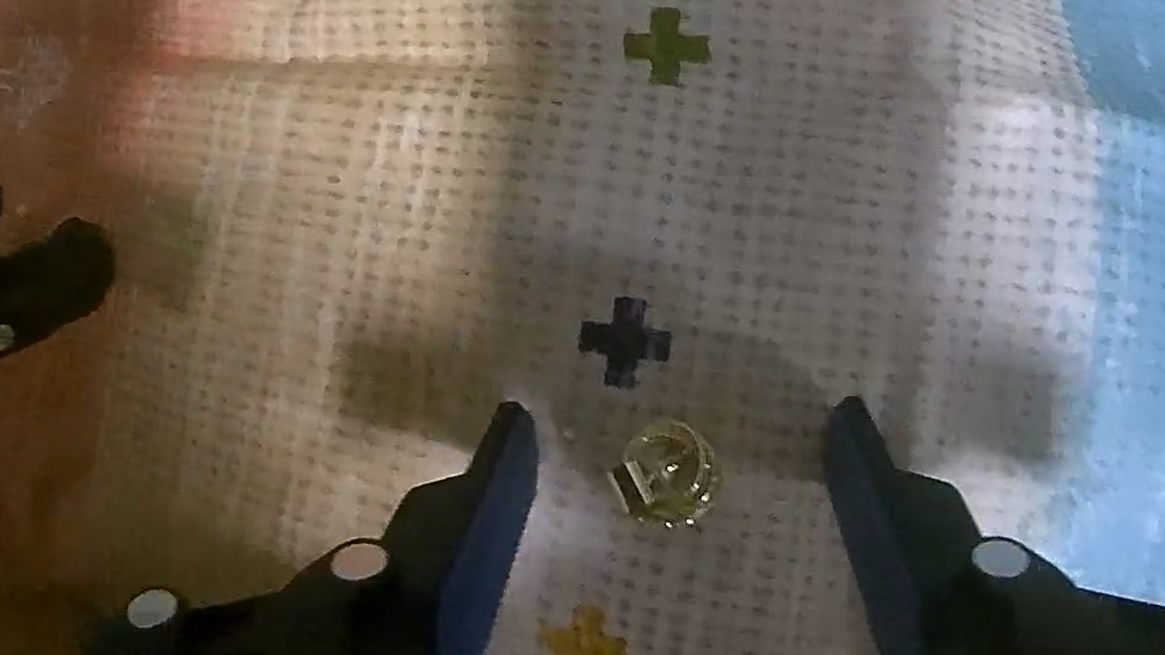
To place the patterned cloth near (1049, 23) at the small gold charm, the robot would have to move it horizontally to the left in the image.
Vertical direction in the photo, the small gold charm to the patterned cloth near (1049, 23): up.
